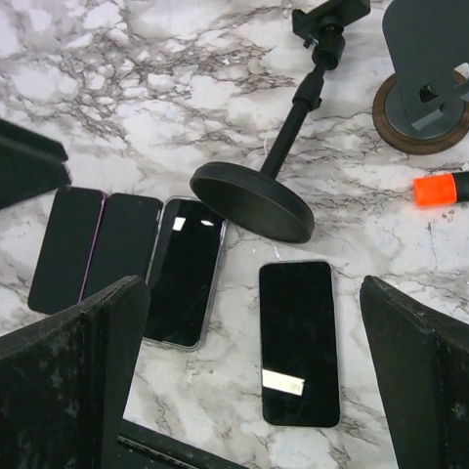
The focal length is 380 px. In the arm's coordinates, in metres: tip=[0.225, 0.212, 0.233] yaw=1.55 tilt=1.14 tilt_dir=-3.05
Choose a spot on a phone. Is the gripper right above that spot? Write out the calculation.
Phone: pixel (297, 315)
Going straight down, the gripper lands at: (320, 316)
Error right in the picture ≈ -0.021 m
Error up in the picture ≈ 0.002 m
Picture right, in the arm's axes = (cos(yaw), sin(yaw)) = (cos(1.55), sin(1.55)) = (0.021, 1.000)
Picture up, in the arm's axes = (-sin(yaw), cos(yaw)) = (-1.000, 0.021)
Move = error right × picture right + error up × picture up = -0.021 × (0.021, 1.000) + 0.002 × (-1.000, 0.021) = (-0.002, -0.021) m
Goal = tip + move = (0.225, 0.212) + (-0.002, -0.021) = (0.223, 0.191) m
Length of the move = √((-0.002)² + (-0.021)²) = 0.021 m
Lined up (within 0.02 m)? 0.021 ≥ 0.02, so no
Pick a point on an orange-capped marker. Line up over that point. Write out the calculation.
Orange-capped marker: pixel (453, 188)
Going straight down, the gripper lands at: (320, 316)
Error right in the picture ≈ 0.123 m
Error up in the picture ≈ 0.105 m
Picture right, in the arm's axes = (cos(yaw), sin(yaw)) = (cos(1.55), sin(1.55)) = (0.021, 1.000)
Picture up, in the arm's axes = (-sin(yaw), cos(yaw)) = (-1.000, 0.021)
Move = error right × picture right + error up × picture up = 0.123 × (0.021, 1.000) + 0.105 × (-1.000, 0.021) = (-0.102, 0.125) m
Goal = tip + move = (0.225, 0.212) + (-0.102, 0.125) = (0.123, 0.337) m
Length of the move = √((-0.102)² + 0.125²) = 0.161 m
Lined up before the move (within 0.02 m)? 0.161 ≥ 0.02, so no
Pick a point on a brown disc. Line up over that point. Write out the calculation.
Brown disc: pixel (395, 139)
Going straight down, the gripper lands at: (320, 316)
Error right in the picture ≈ 0.080 m
Error up in the picture ≈ 0.163 m
Picture right, in the arm's axes = (cos(yaw), sin(yaw)) = (cos(1.55), sin(1.55)) = (0.021, 1.000)
Picture up, in the arm's axes = (-sin(yaw), cos(yaw)) = (-1.000, 0.021)
Move = error right × picture right + error up × picture up = 0.080 × (0.021, 1.000) + 0.163 × (-1.000, 0.021) = (-0.161, 0.083) m
Goal = tip + move = (0.225, 0.212) + (-0.161, 0.083) = (0.064, 0.295) m
Length of the move = √((-0.161)² + 0.083²) = 0.181 m
Lined up before the move (within 0.02 m)? 0.181 ≥ 0.02, so no
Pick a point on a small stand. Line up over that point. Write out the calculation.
Small stand: pixel (425, 105)
Going straight down, the gripper lands at: (320, 316)
Error right in the picture ≈ 0.101 m
Error up in the picture ≈ 0.160 m
Picture right, in the arm's axes = (cos(yaw), sin(yaw)) = (cos(1.55), sin(1.55)) = (0.021, 1.000)
Picture up, in the arm's axes = (-sin(yaw), cos(yaw)) = (-1.000, 0.021)
Move = error right × picture right + error up × picture up = 0.101 × (0.021, 1.000) + 0.160 × (-1.000, 0.021) = (-0.158, 0.104) m
Goal = tip + move = (0.225, 0.212) + (-0.158, 0.104) = (0.067, 0.316) m
Length of the move = √((-0.158)² + 0.104²) = 0.189 m
Lined up before the move (within 0.02 m)? 0.189 ≥ 0.02, so no
